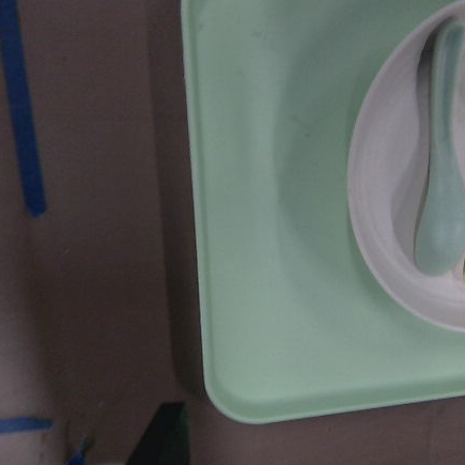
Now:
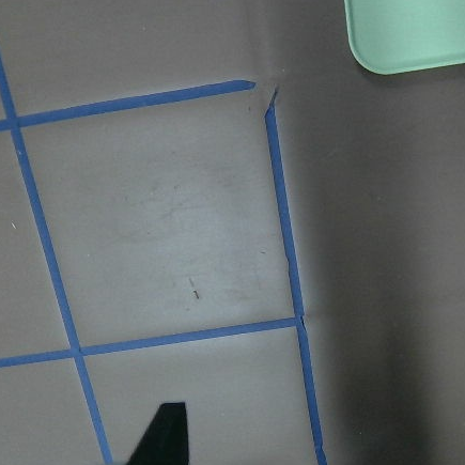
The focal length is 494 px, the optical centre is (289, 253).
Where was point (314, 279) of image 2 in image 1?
out of view
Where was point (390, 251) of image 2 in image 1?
out of view
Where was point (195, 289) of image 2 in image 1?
out of view
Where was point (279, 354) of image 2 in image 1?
out of view
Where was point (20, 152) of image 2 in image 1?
out of view
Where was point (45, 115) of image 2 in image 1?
out of view
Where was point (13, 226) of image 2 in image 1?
out of view
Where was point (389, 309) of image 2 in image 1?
out of view
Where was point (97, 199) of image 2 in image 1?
out of view
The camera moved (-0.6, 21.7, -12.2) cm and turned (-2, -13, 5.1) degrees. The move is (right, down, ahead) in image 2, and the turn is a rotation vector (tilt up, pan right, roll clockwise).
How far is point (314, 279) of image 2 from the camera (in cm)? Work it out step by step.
In image 1: out of view, so can't triangulate
Estimated depth: about 49.8 cm
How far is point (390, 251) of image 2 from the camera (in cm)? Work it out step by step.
In image 1: out of view, so can't triangulate
Estimated depth: about 49.1 cm
